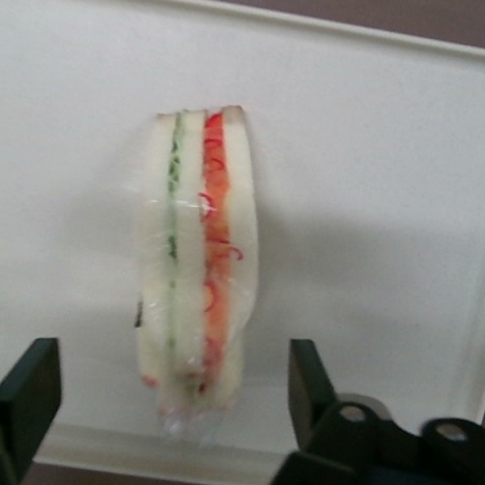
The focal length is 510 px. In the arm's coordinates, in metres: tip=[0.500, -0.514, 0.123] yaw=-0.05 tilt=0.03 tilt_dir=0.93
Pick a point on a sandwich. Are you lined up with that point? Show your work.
Sandwich: pixel (193, 278)
Where the gripper would land: (185, 293)
Offset right in the image ≈ 0.004 m
Offset up in the image ≈ 0.006 m
Image right, in the arm's axes = (cos(yaw), sin(yaw)) = (cos(-0.05), sin(-0.05)) = (0.999, -0.050)
Image up, in the arm's axes = (-sin(yaw), cos(yaw)) = (0.050, 0.999)
Move = offset right × image right + offset up × image up = 0.004 × (0.999, -0.050) + 0.006 × (0.050, 0.999) = (0.004, 0.006) m
Target = tip + move = (0.500, -0.514) + (0.004, 0.006) = (0.504, -0.508) m
Distance to move = √(0.004² + 0.006²) = 0.007 m
Lined up (within 0.02 m)? 0.007 < 0.02, so yes
